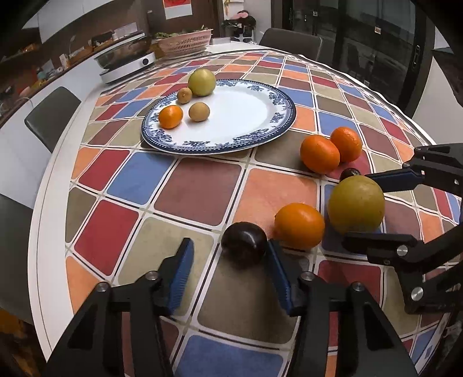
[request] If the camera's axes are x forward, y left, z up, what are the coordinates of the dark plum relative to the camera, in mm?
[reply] (108, -9, -29)
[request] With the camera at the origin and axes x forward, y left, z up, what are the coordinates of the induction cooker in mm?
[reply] (442, 372, 464)
